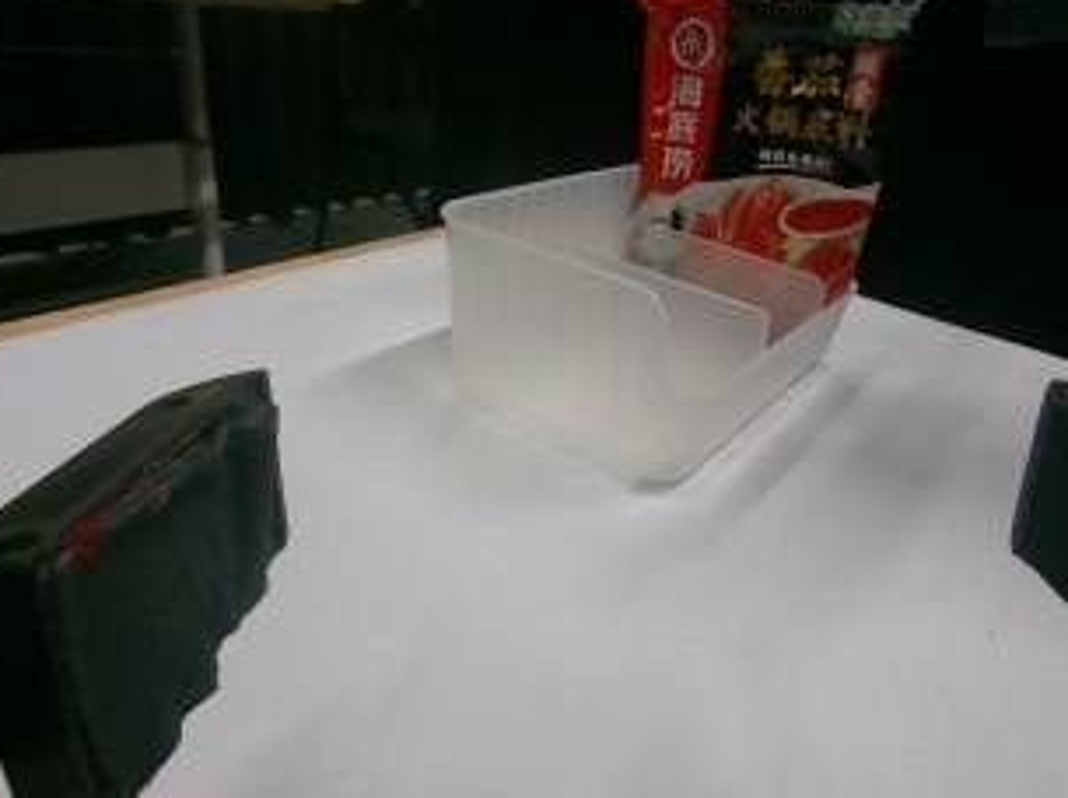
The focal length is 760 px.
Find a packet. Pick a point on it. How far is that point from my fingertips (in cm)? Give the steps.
Where the fingertips would meet: pixel (642, 429), depth ≈ 11.4 cm
Packet: pixel (775, 33), depth ≈ 41.0 cm
Forward = object depth - fingertip depth = 41.0 - 11.4 = 29.6 cm
Right of the fingertips ≈ 9.7 cm
Down from the fingertips ≈ -19.5 cm
Distance = √(forward² + right² + down²) = √(29.6² + 9.7² + (-19.5)²) = 36.7 cm
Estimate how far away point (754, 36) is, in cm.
41.4
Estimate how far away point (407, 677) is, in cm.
22.8
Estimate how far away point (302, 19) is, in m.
2.227
